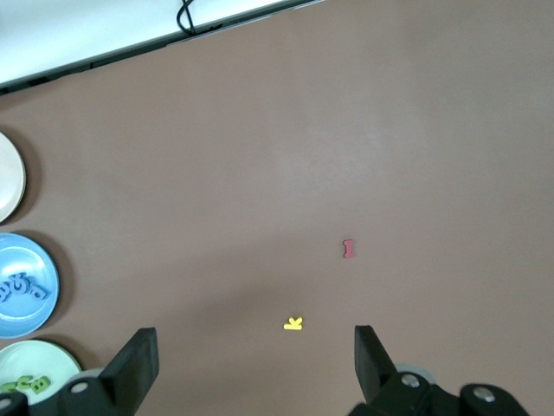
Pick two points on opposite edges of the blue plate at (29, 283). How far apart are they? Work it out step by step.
Physical size ~ 17.7 cm
Edges: (29, 239), (29, 332)
Size in pixels = 332 - 239 = 93 px
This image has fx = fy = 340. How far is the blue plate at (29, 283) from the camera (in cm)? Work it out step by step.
Depth = focal length * physical size / size in pixels = 340 * 17.7 / 93 = 64.7 cm
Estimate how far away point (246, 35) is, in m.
0.607
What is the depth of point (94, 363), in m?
0.645
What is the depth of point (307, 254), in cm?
61.9
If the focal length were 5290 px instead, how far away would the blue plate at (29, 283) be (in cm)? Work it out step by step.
Depth = focal length * physical size / size in pixels = 5290 * 17.7 / 93 = 1006.8 cm
